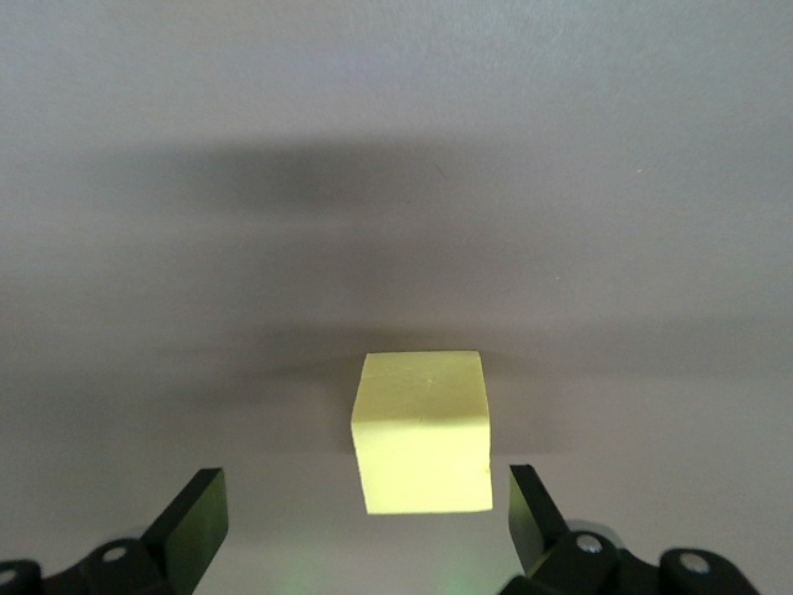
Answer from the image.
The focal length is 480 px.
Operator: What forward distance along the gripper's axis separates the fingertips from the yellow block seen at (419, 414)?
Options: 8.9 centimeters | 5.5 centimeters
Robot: 5.5 centimeters
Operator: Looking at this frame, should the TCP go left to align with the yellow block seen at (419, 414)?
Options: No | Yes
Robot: No
